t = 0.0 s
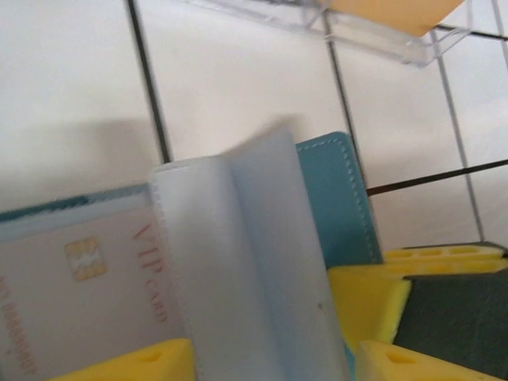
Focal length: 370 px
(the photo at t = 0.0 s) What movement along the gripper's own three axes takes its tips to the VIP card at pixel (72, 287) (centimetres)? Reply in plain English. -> The fingertips will meet the VIP card at pixel (72, 287) after a gripper-frame move of 5.8 cm to the left, 0.9 cm up and 1.7 cm forward.
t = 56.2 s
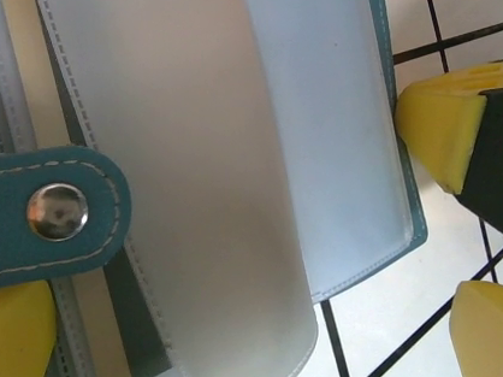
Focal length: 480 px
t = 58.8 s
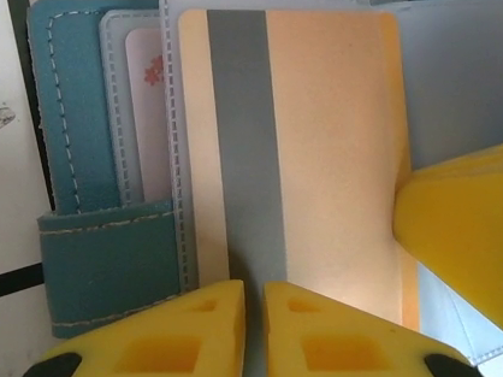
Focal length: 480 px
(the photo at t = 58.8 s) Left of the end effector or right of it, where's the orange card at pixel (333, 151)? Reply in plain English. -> Compared with the jaws, the orange card at pixel (333, 151) is off to the right.
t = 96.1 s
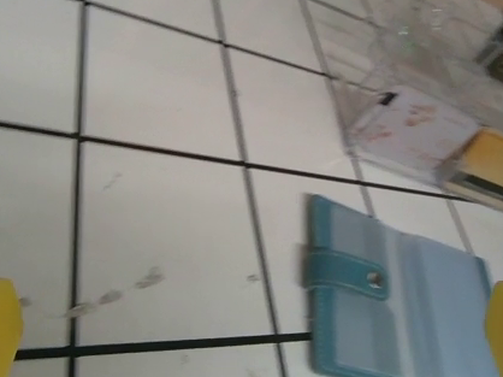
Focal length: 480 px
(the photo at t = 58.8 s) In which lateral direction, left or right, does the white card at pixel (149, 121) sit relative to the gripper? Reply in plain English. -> Aligning the TCP with the white card at pixel (149, 121) requires a shift to the left.
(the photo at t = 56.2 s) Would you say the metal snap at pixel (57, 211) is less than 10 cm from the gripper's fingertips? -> Yes
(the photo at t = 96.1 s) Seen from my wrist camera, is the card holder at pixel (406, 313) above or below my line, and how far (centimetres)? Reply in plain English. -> To bring the jaws onto the card holder at pixel (406, 313) vertically in the wrist view, the gripper should travel 14.7 cm down.
